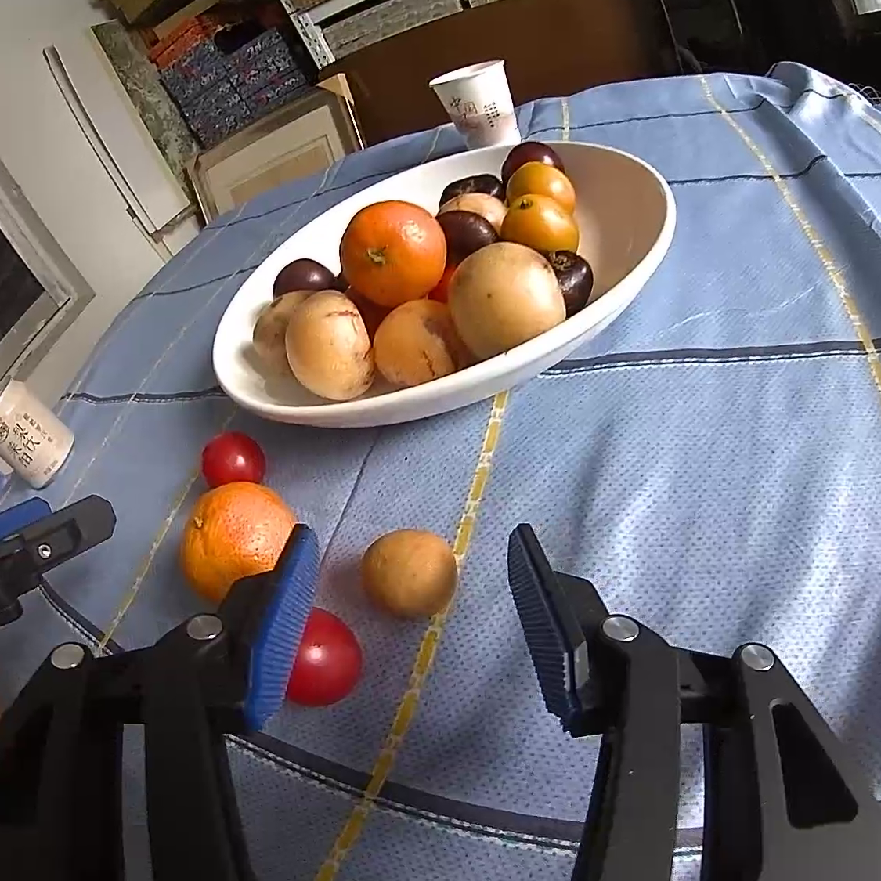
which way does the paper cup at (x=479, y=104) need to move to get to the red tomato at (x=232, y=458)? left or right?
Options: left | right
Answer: left
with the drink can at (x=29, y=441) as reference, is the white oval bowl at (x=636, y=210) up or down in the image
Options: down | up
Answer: up
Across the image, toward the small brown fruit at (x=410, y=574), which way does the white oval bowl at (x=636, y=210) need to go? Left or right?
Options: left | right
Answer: left
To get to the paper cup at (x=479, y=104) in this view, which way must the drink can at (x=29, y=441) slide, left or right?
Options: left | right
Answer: right
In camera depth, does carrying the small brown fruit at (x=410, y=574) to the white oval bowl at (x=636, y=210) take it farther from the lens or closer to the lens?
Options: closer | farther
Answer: farther
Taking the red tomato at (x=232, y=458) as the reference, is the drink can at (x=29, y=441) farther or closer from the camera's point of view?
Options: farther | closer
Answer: farther
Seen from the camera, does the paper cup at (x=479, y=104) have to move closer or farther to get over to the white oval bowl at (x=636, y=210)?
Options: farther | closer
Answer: closer
